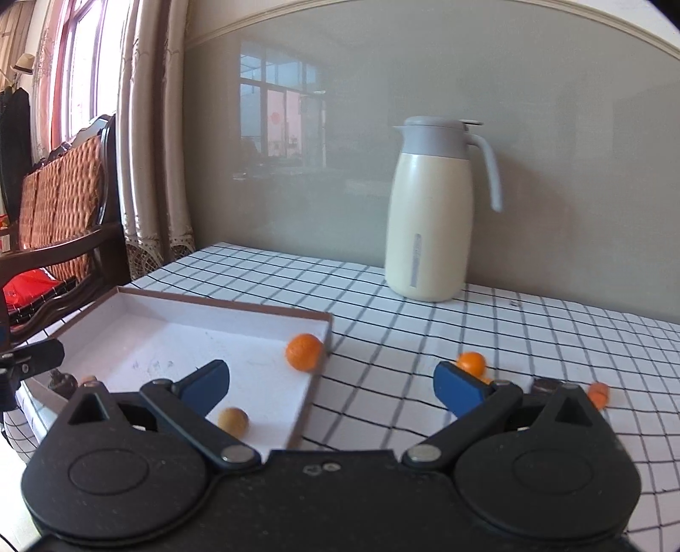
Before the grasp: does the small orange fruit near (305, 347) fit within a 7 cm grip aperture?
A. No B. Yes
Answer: B
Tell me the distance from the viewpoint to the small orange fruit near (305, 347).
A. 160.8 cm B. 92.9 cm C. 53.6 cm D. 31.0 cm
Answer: D
